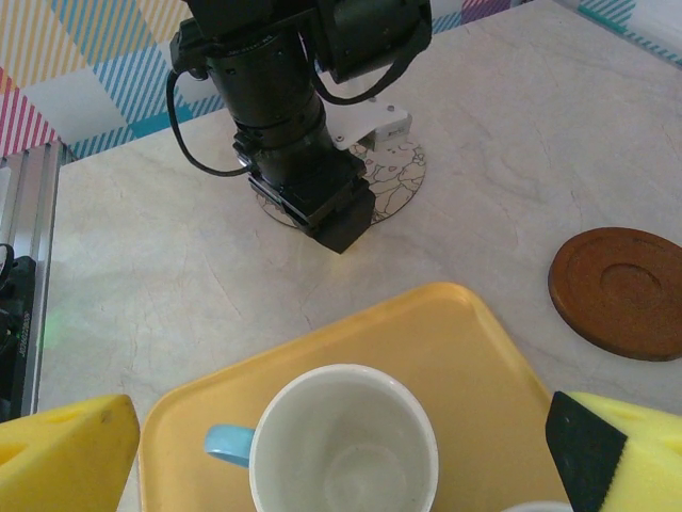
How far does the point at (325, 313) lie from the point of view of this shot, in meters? 0.345 meters from the camera.
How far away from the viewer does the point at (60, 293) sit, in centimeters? Approximately 40.1 centimeters.
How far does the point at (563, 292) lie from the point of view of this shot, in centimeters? Around 31.3 centimeters.
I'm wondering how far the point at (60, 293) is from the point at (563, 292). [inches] roughly 17.6 inches
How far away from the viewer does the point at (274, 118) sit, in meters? Somewhere near 0.251 meters.
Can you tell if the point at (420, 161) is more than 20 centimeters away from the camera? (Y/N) Y
